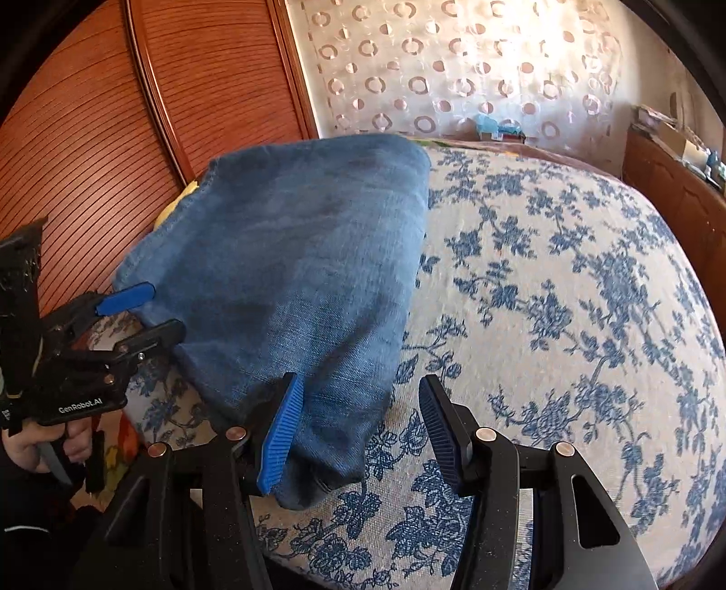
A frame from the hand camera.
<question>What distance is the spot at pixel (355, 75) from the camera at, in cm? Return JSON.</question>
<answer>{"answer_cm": 149.0}</answer>
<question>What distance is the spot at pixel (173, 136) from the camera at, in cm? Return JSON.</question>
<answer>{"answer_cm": 59.2}</answer>
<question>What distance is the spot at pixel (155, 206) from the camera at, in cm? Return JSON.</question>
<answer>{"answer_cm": 64.5}</answer>
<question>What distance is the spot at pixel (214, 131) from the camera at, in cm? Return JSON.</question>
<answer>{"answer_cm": 72.8}</answer>
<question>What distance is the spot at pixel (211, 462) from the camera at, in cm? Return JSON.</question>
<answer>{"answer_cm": 6.0}</answer>
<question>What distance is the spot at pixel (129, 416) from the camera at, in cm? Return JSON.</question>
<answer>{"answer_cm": 15.1}</answer>
